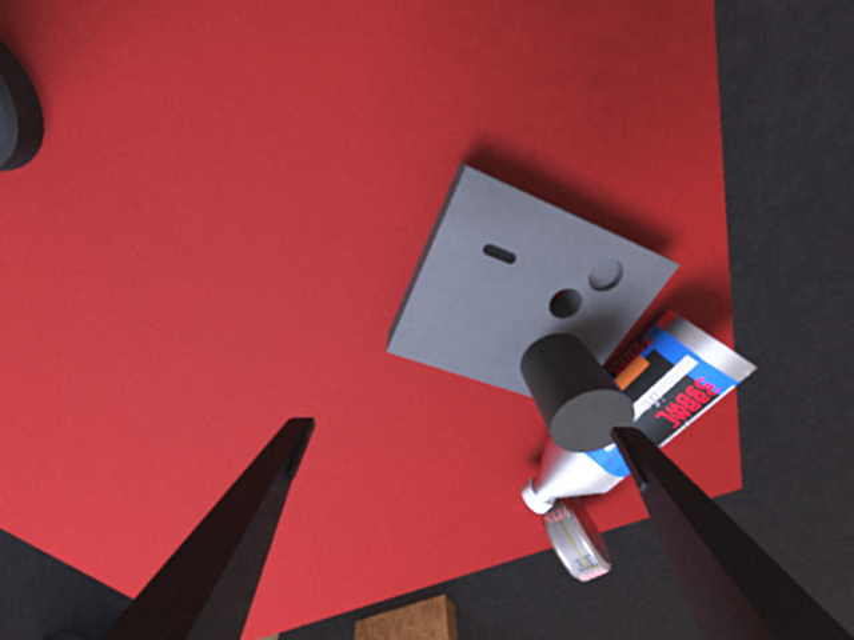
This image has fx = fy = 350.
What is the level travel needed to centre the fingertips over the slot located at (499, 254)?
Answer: 5 cm
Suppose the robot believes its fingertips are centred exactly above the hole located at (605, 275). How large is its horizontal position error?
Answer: 12 cm
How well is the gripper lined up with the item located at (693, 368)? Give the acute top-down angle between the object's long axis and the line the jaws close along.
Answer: 60 degrees
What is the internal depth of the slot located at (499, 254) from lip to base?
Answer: 1 cm
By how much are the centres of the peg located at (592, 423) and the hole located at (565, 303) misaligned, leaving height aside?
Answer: 5 cm
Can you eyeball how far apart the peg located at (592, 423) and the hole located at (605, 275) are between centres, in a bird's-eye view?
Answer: 8 cm
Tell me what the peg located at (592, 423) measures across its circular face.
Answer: 5 cm
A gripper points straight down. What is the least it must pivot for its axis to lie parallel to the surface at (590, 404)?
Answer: 90 degrees
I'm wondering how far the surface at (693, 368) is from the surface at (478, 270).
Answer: 17 cm
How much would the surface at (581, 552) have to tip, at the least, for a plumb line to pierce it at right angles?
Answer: 35 degrees
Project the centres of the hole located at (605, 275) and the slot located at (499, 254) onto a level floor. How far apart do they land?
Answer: 8 cm
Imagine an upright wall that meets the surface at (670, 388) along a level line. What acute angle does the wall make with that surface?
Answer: 52 degrees
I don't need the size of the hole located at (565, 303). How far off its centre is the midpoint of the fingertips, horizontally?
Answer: 10 cm
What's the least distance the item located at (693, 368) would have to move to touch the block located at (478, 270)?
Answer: 1 cm
